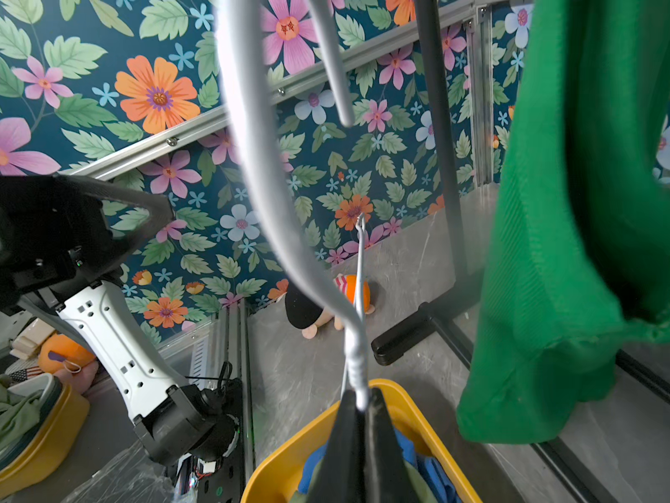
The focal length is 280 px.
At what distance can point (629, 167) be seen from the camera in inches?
3.05

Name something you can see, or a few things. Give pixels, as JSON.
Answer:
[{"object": "white hanger", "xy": [264, 174]}]

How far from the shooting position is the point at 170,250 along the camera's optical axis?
66.3 cm

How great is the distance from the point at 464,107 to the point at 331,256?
494 mm

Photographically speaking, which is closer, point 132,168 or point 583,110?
point 583,110

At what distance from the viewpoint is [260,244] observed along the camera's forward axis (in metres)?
0.724

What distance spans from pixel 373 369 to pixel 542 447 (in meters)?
0.251

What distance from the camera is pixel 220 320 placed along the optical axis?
752 millimetres

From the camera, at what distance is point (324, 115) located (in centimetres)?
60.6

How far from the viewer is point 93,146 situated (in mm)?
522

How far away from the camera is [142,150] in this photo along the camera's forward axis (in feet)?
1.718

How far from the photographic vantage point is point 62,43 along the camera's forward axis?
450 millimetres

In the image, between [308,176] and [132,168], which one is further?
[308,176]

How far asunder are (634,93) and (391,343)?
462mm

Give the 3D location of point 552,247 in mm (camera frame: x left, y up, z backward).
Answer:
(-81, 1, -99)

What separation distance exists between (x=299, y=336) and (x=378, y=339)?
0.199 meters

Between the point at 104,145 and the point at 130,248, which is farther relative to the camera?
the point at 104,145

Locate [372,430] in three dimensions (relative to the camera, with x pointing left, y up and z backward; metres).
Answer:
(-0.010, -0.042, -0.071)
